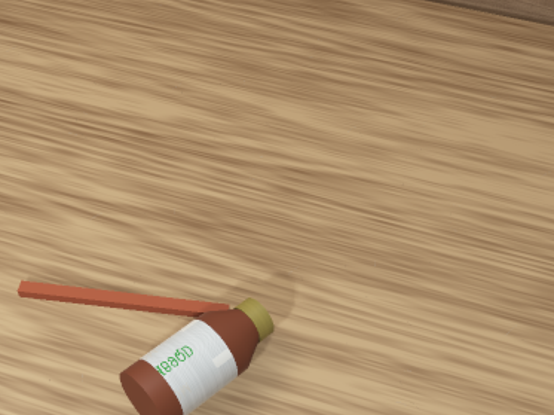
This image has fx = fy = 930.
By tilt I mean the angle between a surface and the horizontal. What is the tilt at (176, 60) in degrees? 0
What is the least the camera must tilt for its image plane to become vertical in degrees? 48
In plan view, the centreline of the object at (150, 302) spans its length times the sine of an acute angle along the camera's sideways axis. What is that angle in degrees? 83
